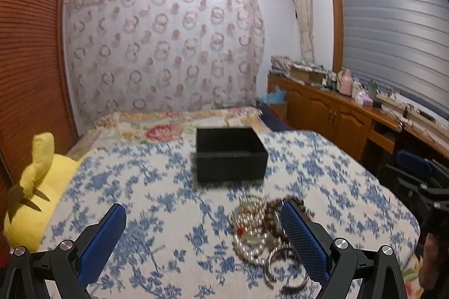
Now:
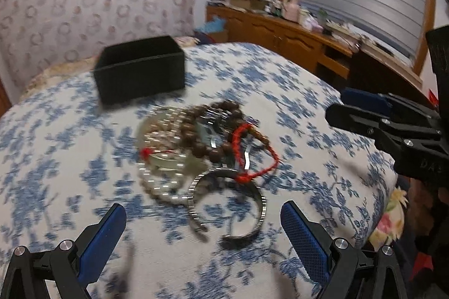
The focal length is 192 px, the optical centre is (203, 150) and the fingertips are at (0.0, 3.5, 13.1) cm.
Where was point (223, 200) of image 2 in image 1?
[286, 265]
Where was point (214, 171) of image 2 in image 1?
[283, 248]
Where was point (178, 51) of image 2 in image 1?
[263, 149]
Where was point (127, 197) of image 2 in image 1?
[223, 256]
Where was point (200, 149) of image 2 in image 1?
[277, 233]
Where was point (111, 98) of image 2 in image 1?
[206, 178]
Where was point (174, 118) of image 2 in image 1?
[259, 207]
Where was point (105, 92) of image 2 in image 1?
[202, 173]
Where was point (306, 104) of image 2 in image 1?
[350, 197]
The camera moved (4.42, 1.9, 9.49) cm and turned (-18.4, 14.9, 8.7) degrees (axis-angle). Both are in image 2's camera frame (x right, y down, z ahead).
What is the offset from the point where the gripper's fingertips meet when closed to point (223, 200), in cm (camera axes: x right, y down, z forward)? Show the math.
In image 1: (286, 265)
Lens distortion: too large to triangulate
Estimated depth ≈ 15.4 cm
Right of the camera = (x - centre x) · depth / focal length = (223 - 203) · 15.4 / 192 = 1.6 cm
Down from the camera = (y - centre y) · depth / focal length = (200 - 150) · 15.4 / 192 = 4.0 cm
From the fingertips = (right, down, depth) - fingertips = (1.6, 4.0, 15.4) - (0.0, 3.5, 13.1) = (1.6, 0.5, 2.3) cm
Between the fingers? no
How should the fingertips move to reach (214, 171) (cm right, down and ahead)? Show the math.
In image 1: (283, 248)
Lens distortion: too large to triangulate
Estimated depth ≈ 15.5 cm
Right of the camera = (x - centre x) · depth / focal length = (214 - 203) · 15.5 / 192 = 0.9 cm
Down from the camera = (y - centre y) · depth / focal length = (171 - 150) · 15.5 / 192 = 1.7 cm
From the fingertips = (right, down, depth) - fingertips = (0.9, 1.7, 15.5) - (0.0, 3.5, 13.1) = (0.9, -1.8, 2.4) cm
Between the fingers? no
